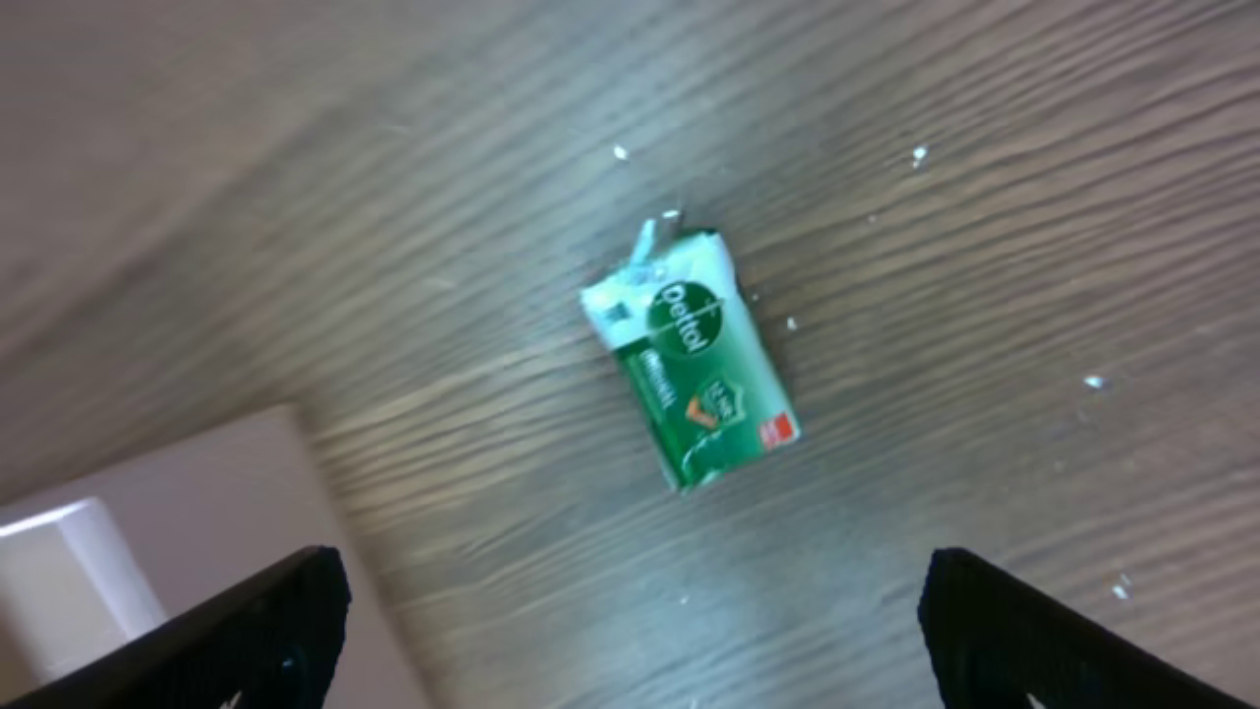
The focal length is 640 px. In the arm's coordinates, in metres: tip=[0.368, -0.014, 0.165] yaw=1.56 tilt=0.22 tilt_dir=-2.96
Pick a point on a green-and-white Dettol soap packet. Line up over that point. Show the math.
Green-and-white Dettol soap packet: at (666, 312)
Going straight down, the gripper lands at: (643, 362)
Error right in the picture: about 0.008 m
Error up in the picture: about 0.019 m
Picture right, in the arm's axes = (cos(yaw), sin(yaw)) = (cos(1.56), sin(1.56)) = (0.011, 1.000)
Picture up, in the arm's axes = (-sin(yaw), cos(yaw)) = (-1.000, 0.011)
Move = error right * picture right + error up * picture up = 0.008 * (0.011, 1.000) + 0.019 * (-1.000, 0.011) = (-0.019, 0.008) m
New position = tip + move = (0.368, -0.014) + (-0.019, 0.008) = (0.349, -0.006) m
Length of the move = sqrt((-0.019)^2 + 0.008^2) = 0.021 m
Lined up before moving (within 0.02 m)? 0.021 >= 0.02, so no
